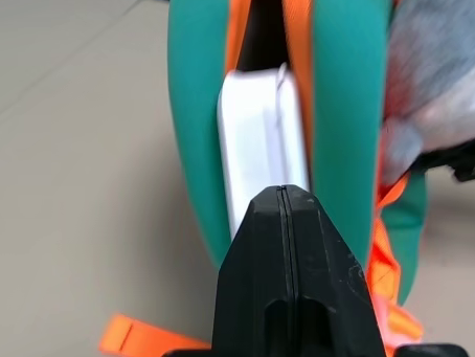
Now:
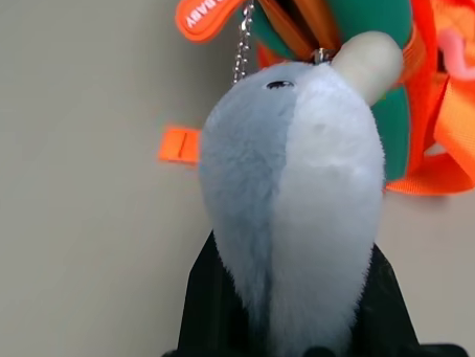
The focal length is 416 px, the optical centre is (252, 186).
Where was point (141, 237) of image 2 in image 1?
out of view
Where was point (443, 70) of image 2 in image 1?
hidden
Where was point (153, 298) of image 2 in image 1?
out of view
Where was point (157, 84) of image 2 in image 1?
[113, 266]
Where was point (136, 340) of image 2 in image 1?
out of view
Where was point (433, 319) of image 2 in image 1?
out of view
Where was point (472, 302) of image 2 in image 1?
out of view
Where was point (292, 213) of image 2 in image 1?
out of view
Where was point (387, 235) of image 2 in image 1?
out of view
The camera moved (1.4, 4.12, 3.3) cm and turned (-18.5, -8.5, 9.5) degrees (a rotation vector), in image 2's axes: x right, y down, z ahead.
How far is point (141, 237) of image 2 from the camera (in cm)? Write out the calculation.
In image 1: out of view, so can't triangulate
Depth by eye ≈ 23.7 cm
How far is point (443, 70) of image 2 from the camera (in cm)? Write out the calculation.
In image 1: hidden, so can't triangulate
Depth by eye ≈ 18.4 cm
